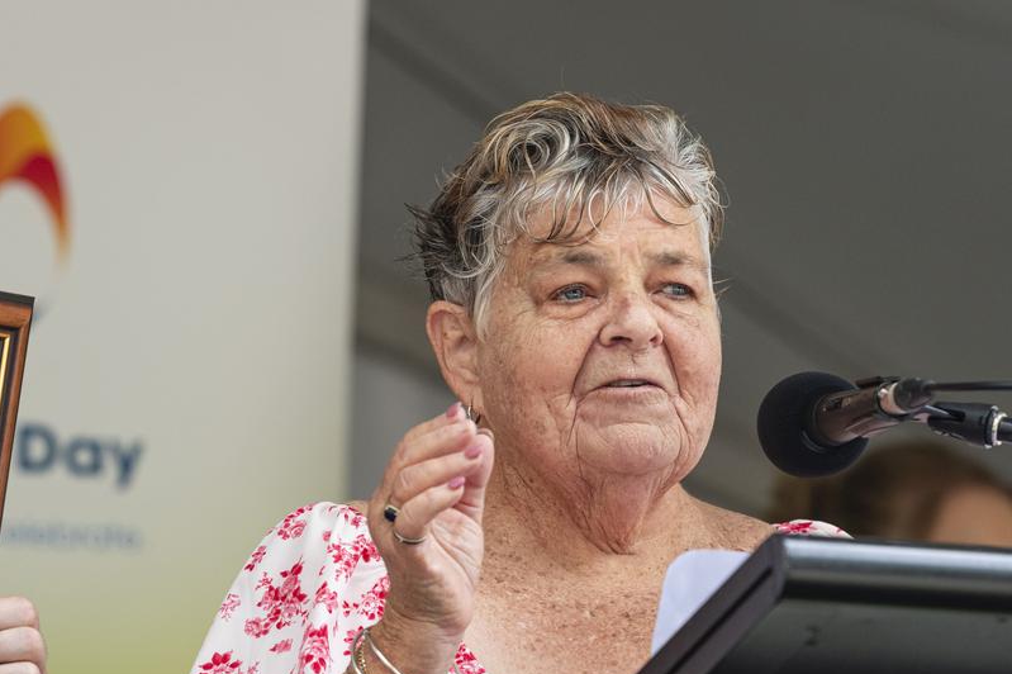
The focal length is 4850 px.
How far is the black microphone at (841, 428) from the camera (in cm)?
296.7
